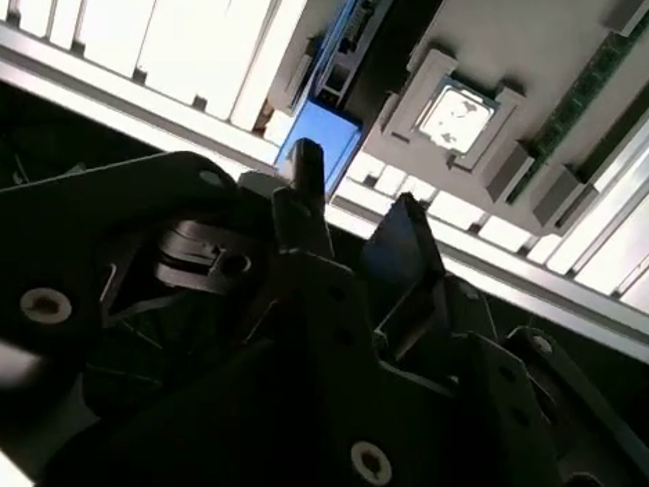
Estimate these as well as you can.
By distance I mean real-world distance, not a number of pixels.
The spot at (132, 8) is how far from the spot at (284, 127)? Round it.

about 11 cm

Is the spot at (249, 38) in front of the spot at (64, 334), as seen from the camera? Reply YES or NO.

NO

Camera-to-spot at (104, 15) range? Round it.

about 31 cm

distance camera the spot at (197, 43)
Round it.

about 32 cm

What's the distance from my viewpoint to the spot at (284, 127)? Round it.

about 34 cm

For this image, determine the depth of the spot at (132, 8). Round it.

about 31 cm

How far is the spot at (637, 68) from me, looking through this camera? Round it.

about 31 cm

